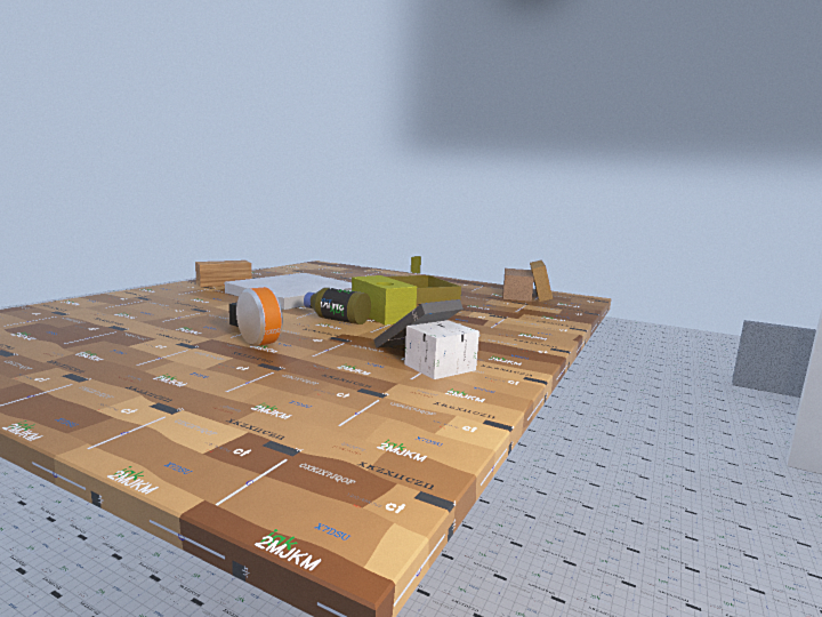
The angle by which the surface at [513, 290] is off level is 90°.
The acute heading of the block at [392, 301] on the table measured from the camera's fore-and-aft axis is 35°.
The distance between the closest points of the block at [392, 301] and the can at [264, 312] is 0.21 m.
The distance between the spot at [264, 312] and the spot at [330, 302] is 0.19 m.
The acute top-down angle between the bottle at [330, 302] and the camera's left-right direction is 26°.
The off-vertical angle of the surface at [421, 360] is 0°.
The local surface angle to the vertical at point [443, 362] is 0°.
